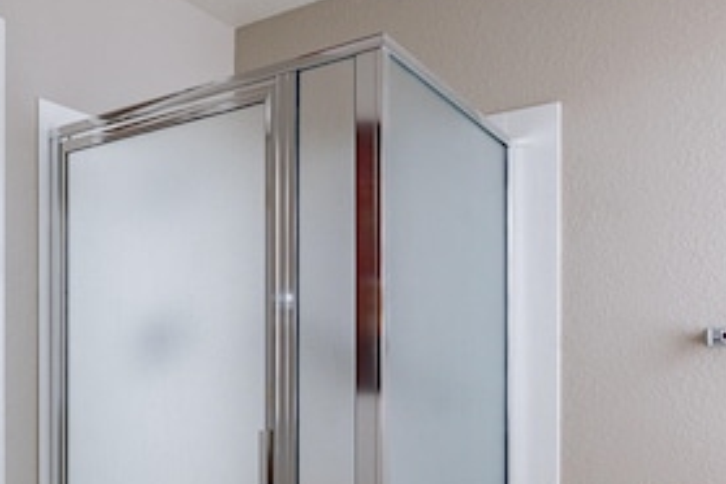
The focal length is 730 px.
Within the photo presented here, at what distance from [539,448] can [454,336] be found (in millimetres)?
544

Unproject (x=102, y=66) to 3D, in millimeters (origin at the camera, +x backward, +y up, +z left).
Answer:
(-2233, 532, 810)

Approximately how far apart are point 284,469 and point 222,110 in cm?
83

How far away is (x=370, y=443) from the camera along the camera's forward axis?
142 centimetres

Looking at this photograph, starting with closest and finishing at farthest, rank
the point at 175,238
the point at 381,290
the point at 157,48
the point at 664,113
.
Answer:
the point at 381,290 → the point at 175,238 → the point at 664,113 → the point at 157,48

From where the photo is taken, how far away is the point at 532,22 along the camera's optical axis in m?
2.28

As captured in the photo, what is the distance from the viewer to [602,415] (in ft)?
6.68

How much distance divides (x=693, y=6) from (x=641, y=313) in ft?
2.56

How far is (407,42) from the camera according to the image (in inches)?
97.0

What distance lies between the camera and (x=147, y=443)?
171 cm

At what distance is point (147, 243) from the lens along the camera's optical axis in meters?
1.78

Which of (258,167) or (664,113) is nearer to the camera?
(258,167)

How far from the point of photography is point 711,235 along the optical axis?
1.99 meters

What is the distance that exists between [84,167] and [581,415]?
152 cm

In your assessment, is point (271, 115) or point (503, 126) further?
point (503, 126)

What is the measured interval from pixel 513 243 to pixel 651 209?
35 centimetres

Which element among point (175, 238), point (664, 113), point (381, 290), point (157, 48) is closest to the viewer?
point (381, 290)

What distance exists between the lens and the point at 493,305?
80.9 inches

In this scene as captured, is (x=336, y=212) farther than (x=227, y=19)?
No

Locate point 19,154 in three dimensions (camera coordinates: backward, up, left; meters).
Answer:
(-1.90, 0.24, 0.94)

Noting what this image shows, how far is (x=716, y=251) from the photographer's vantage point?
6.50 feet

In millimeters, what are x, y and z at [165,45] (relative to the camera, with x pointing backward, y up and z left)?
(-2502, 653, 684)

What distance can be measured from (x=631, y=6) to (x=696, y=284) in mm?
757
